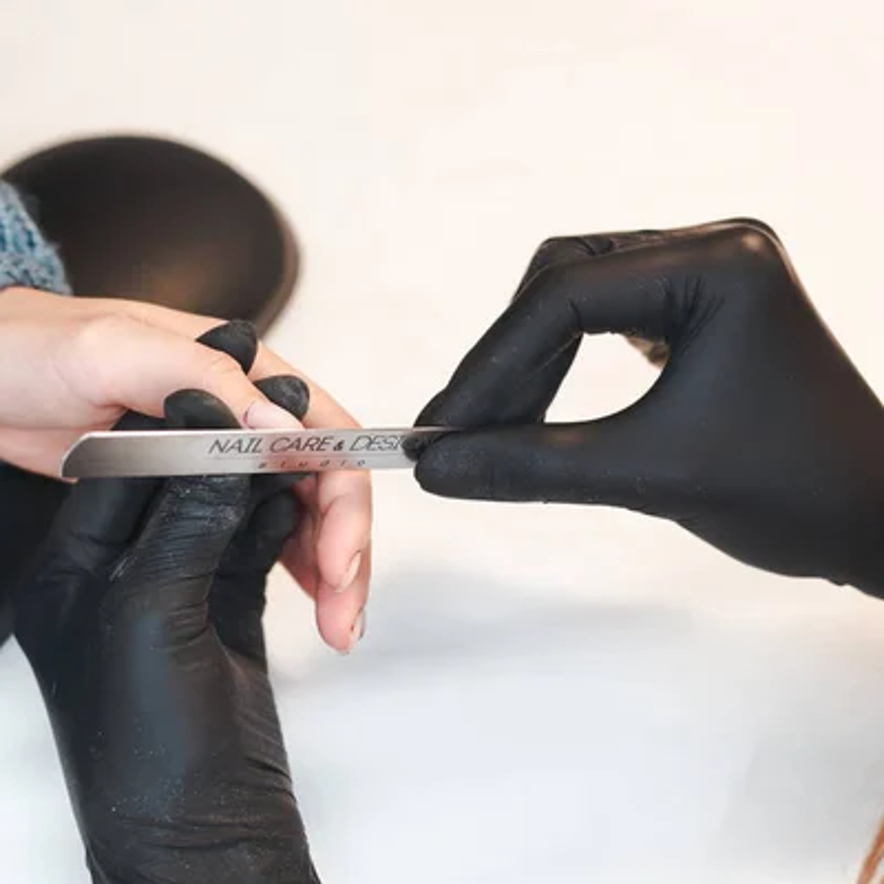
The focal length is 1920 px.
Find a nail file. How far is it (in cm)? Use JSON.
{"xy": [241, 454], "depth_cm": 65.0}
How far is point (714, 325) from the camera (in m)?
0.664
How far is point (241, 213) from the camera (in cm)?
89.7
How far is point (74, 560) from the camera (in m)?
0.702
